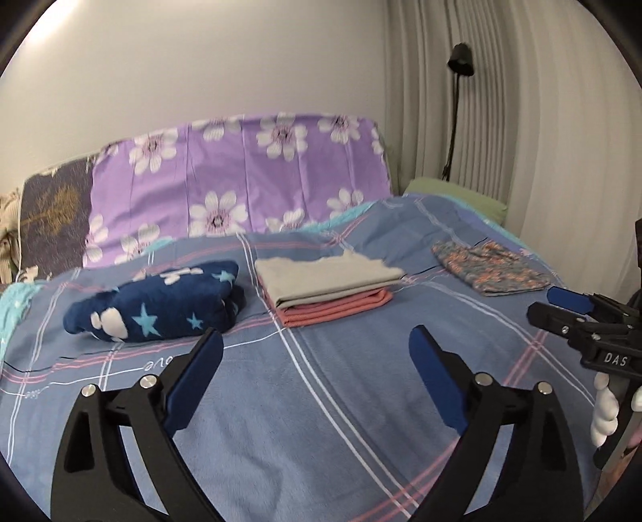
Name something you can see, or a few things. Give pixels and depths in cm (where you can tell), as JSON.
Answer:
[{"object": "black lamp", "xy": [460, 60]}, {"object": "purple flowered sheet", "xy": [241, 173], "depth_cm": 93.8}, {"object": "blue checked bedspread", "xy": [321, 422], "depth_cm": 22.4}, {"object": "floral garment", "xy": [490, 265], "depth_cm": 49.8}, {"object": "pleated curtain", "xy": [522, 121]}]

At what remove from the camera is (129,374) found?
250mm

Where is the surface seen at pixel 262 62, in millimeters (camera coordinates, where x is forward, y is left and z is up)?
(926, 282, 1008)

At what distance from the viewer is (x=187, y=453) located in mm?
172

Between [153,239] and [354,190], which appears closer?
[153,239]

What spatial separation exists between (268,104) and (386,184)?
2.375 ft

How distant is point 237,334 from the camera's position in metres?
0.350

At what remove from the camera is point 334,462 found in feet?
0.596

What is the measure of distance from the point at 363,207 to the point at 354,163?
31.3 centimetres

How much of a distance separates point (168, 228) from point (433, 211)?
38.02 inches

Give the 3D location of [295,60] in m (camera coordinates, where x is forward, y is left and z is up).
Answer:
(0.988, 0.124, 1.069)

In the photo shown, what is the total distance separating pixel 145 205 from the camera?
2.565 feet

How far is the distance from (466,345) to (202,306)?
0.392 m

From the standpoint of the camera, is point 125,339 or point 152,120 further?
point 152,120

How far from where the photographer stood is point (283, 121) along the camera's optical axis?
39.80 inches

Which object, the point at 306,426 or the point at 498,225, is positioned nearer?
the point at 306,426

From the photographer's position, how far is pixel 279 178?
3.288 ft

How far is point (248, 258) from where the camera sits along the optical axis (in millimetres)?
612
